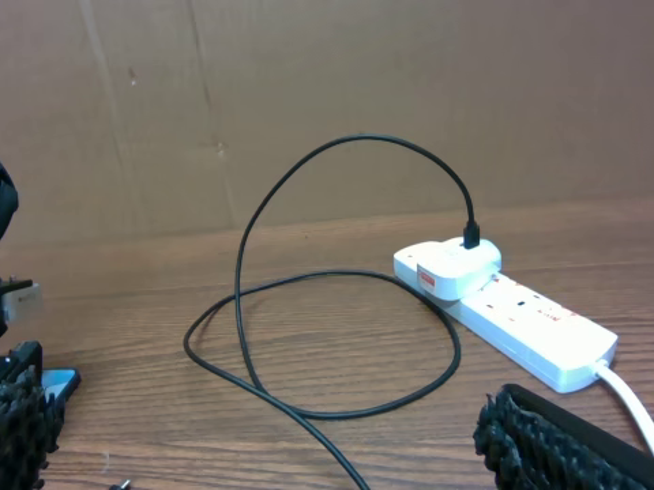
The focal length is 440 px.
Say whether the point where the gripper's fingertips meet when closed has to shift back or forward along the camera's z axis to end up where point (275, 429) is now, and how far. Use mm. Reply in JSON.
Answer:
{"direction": "forward", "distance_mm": 219}

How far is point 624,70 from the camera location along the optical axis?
1.797ft

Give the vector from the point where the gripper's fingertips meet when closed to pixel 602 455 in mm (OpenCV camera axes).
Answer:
(51, -3, -24)

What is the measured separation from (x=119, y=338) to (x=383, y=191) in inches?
15.06

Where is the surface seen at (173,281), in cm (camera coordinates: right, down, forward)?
(-18.7, 4.4, 52.3)

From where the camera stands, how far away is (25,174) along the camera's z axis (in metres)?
0.620

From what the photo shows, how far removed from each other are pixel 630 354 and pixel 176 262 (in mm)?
479

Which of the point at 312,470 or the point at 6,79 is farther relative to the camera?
the point at 6,79

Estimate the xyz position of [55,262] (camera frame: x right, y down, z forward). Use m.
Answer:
(-0.399, 0.025, 0.608)

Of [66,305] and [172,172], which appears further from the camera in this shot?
[172,172]

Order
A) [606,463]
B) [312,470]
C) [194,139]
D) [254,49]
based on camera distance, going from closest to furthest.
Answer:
[606,463]
[312,470]
[254,49]
[194,139]

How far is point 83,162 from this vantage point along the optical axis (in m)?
0.610

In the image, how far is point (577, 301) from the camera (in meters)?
0.416

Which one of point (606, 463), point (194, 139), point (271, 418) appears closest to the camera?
point (606, 463)

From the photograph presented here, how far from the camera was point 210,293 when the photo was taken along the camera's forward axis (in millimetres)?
488

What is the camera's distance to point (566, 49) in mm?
539

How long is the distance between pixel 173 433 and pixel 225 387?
5.4cm

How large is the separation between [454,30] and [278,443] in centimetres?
48.6

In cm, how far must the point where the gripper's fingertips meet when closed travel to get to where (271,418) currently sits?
24.8

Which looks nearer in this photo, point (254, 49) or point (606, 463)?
point (606, 463)

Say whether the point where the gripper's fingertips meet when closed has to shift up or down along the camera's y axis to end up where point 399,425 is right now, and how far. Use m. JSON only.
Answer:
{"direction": "down", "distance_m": 0.089}

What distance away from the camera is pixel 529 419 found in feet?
0.286

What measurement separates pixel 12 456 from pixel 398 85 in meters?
0.559

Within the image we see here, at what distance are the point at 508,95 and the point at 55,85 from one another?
1.945 ft

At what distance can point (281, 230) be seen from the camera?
617mm

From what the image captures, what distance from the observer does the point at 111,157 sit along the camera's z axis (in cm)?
60.6

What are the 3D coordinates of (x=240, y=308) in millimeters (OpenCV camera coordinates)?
(-90, 66, 452)
